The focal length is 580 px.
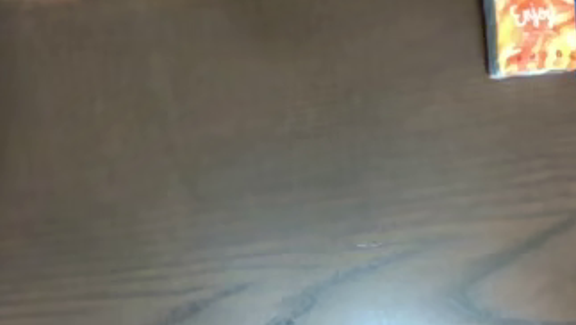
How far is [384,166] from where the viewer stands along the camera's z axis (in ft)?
1.169

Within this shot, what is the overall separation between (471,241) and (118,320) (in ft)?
0.718

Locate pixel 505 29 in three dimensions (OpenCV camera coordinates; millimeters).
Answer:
(126, -78, 322)

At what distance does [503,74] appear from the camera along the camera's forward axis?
0.329 meters

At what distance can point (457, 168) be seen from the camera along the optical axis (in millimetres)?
355

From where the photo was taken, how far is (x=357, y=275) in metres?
0.358

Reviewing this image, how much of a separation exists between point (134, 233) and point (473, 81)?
225 mm

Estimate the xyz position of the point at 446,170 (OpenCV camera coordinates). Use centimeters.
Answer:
(10.0, 0.5, 35.5)

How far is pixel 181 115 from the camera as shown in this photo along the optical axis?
361mm

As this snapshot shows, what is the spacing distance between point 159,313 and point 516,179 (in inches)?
9.23

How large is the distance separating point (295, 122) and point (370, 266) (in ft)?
0.329

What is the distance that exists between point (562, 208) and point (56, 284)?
313 millimetres

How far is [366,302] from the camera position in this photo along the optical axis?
35.8 centimetres

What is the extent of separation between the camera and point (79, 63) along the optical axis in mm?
362

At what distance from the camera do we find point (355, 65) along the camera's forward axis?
356 mm

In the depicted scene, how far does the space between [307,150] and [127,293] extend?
5.32 inches

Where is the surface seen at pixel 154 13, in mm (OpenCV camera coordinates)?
(-75, -87, 360)

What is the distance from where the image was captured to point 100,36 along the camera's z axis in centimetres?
36.2
